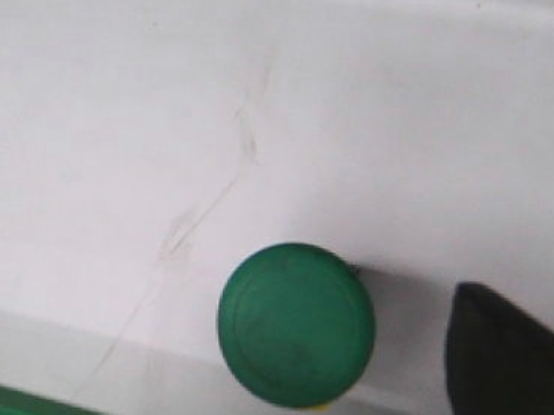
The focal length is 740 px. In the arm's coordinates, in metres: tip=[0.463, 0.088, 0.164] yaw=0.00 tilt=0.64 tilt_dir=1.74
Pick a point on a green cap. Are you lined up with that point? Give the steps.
Green cap: pixel (298, 324)
Spot straight below the gripper: (262, 351)
Gap right in the picture ≈ 0.009 m
Gap up in the picture ≈ 0.006 m
Picture right, in the arm's axes = (cos(yaw), sin(yaw)) = (cos(0.00), sin(0.00)) = (1.000, 0.000)
Picture up, in the arm's axes = (-sin(yaw), cos(yaw)) = (0.000, 1.000)
Move = gap right × picture right + gap up × picture up = 0.009 × (1.000, 0.000) + 0.006 × (0.000, 1.000) = (0.009, 0.006) m
Target = tip + move = (0.463, 0.088) + (0.009, 0.006) = (0.472, 0.094) m
Distance to move = √(0.009² + 0.006²) = 0.011 m
Lined up (within 0.02 m)? 0.011 < 0.02, so yes
